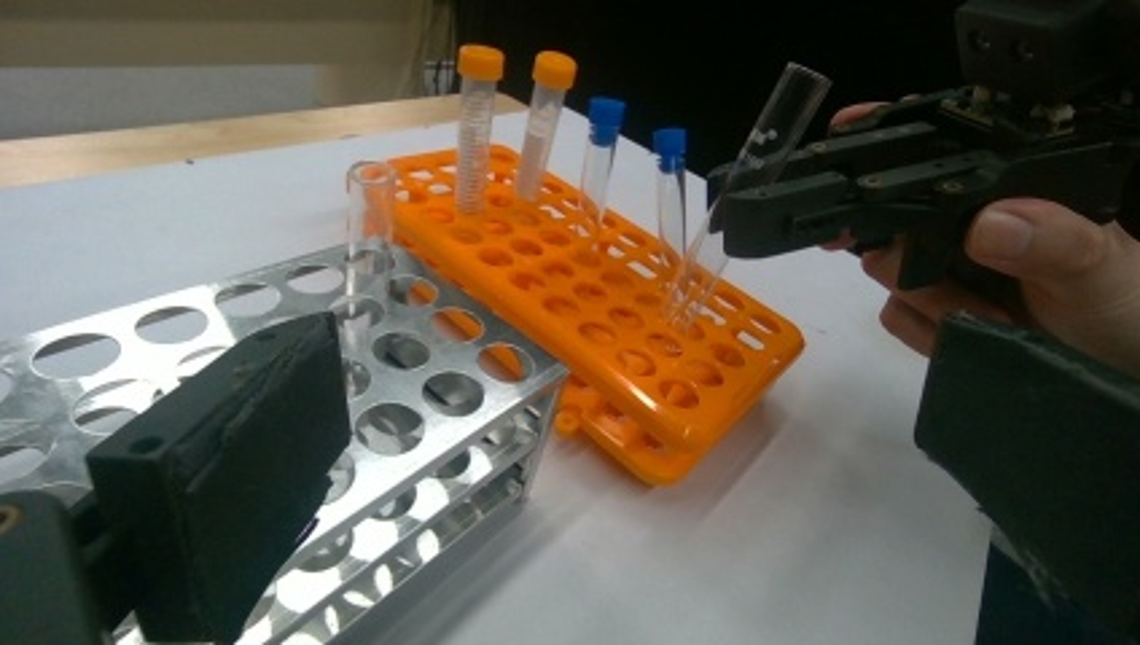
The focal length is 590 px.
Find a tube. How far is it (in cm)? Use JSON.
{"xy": [555, 68], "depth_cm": 29.3}
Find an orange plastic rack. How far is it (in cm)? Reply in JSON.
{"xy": [662, 388], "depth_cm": 24.8}
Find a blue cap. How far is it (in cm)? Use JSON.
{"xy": [606, 108], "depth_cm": 27.0}
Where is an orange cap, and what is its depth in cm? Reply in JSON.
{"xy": [479, 60], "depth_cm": 27.1}
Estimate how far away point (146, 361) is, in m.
0.158
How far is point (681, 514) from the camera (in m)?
0.256
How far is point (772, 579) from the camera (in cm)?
24.0
